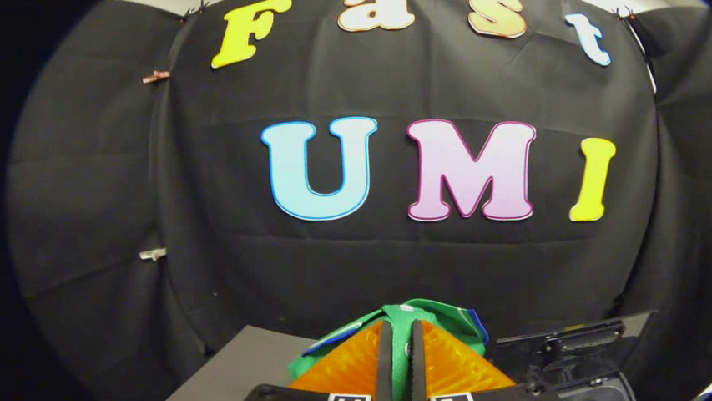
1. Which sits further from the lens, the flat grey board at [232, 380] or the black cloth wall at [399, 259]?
black cloth wall
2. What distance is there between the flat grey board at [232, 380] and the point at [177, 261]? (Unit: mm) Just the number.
776
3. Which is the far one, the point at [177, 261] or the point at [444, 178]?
point at [177, 261]
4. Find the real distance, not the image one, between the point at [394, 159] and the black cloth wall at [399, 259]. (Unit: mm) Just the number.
329
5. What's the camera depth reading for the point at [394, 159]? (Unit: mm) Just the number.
730
